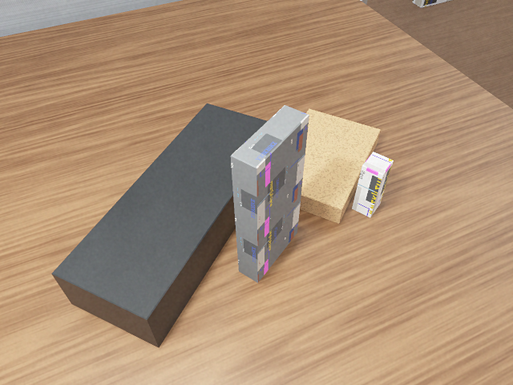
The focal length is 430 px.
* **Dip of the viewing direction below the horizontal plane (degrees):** 48
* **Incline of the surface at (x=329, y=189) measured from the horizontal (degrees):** 0
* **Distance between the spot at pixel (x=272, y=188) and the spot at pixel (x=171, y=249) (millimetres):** 101
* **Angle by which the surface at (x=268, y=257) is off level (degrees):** 90
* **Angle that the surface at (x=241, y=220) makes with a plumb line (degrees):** 0
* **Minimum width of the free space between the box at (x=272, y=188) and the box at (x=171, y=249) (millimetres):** 26
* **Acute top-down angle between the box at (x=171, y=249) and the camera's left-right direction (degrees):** 64
